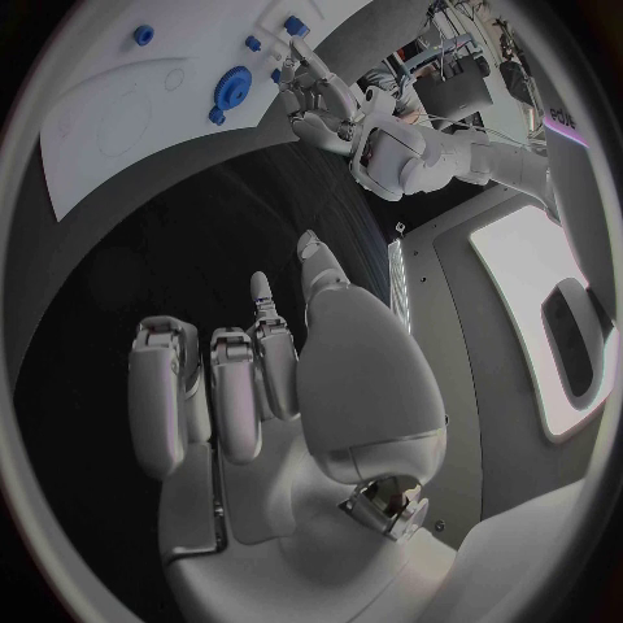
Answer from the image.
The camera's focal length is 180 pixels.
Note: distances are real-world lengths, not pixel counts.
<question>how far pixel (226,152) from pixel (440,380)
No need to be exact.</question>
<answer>176 cm</answer>
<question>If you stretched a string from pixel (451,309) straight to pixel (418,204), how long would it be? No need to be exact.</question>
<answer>159 cm</answer>
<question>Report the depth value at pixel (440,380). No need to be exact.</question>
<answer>119 cm</answer>
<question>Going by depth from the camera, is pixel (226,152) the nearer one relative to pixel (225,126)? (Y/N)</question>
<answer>N</answer>
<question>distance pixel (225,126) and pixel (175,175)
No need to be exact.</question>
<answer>11 cm</answer>
